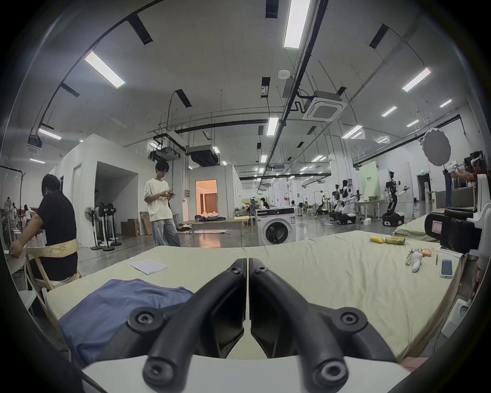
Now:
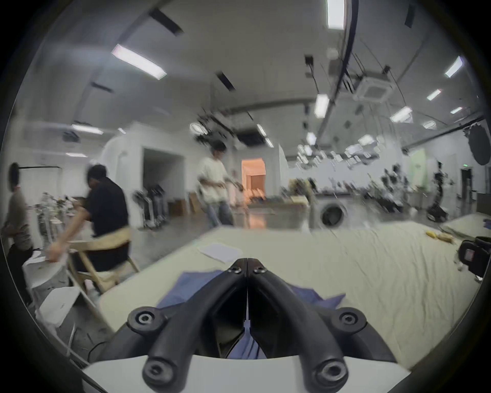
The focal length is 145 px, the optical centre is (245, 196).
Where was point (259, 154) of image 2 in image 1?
[212, 173]
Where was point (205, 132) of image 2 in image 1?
[161, 149]
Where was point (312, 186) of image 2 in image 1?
[264, 204]
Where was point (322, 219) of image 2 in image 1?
[266, 235]
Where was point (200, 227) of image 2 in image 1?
[151, 247]
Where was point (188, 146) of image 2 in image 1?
[141, 164]
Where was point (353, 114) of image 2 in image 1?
[305, 134]
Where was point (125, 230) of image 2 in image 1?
[73, 242]
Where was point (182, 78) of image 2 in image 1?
[143, 92]
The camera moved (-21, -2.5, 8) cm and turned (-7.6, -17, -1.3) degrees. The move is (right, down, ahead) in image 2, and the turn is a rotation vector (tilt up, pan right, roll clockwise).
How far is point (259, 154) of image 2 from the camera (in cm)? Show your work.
Same point in image 1: (212, 173)
Lens distortion: small
Corrected for the turn = (212, 173) rotated by (7.6, 17, 1.3) degrees = (256, 153)
Parallax in x = 256 - 259 = -3 px, too small to triangulate
Estimated depth ≈ 709.3 cm
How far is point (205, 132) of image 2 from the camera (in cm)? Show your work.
Same point in image 1: (161, 149)
Lens distortion: too large to triangulate
Estimated depth ≈ 589.5 cm
